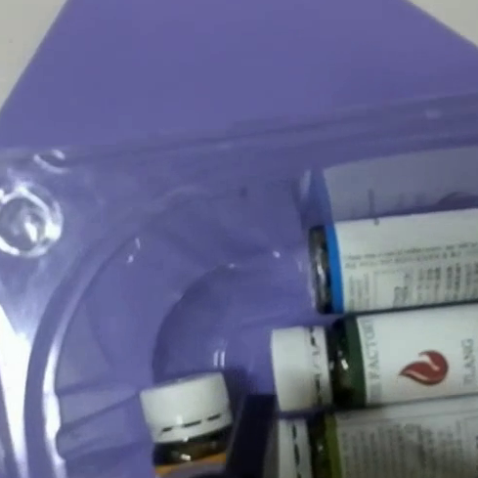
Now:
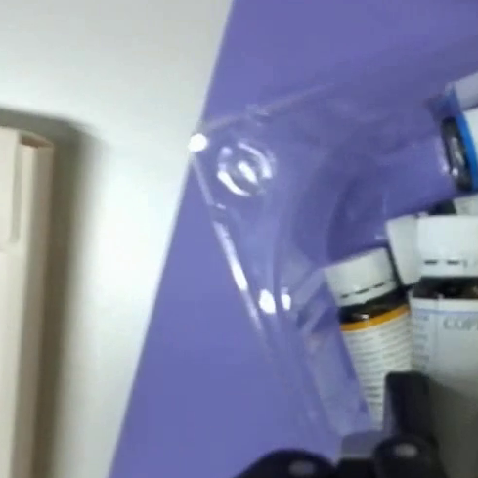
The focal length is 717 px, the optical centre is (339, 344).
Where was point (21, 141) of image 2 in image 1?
out of view
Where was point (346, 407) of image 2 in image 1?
out of view
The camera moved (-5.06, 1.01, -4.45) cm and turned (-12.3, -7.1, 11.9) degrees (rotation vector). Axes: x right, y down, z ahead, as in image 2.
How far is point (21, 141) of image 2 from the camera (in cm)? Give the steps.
Match in image 1: out of view, so can't triangulate
Depth by eye ~ 21.9 cm
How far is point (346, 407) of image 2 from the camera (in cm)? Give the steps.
Match in image 1: out of view, so can't triangulate
Depth by eye ~ 26.7 cm
